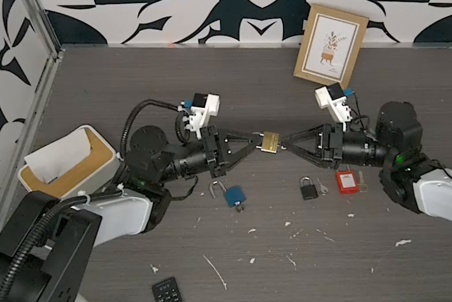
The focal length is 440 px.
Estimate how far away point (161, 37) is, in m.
1.263
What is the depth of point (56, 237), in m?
0.473
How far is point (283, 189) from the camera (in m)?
0.962
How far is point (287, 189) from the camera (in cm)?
96.0
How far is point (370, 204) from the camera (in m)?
0.944
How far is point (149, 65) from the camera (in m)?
1.234
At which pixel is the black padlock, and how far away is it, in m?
(308, 189), 0.963 m
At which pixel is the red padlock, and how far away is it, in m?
(347, 182), 0.961 m
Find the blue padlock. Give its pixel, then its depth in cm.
(233, 194), 96.1 cm
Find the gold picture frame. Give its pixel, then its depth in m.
(331, 44), 1.118 m
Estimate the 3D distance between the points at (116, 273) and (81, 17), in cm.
69.2
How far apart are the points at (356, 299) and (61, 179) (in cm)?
63.4
